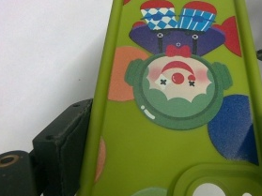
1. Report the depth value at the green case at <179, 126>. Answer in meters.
0.075 m
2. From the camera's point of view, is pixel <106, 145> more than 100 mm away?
no
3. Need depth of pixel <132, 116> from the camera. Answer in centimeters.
7.9 cm
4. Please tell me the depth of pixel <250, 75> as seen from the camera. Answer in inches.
3.2 in
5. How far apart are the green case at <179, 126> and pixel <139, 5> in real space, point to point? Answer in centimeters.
6.7 cm
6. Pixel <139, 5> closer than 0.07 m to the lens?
no
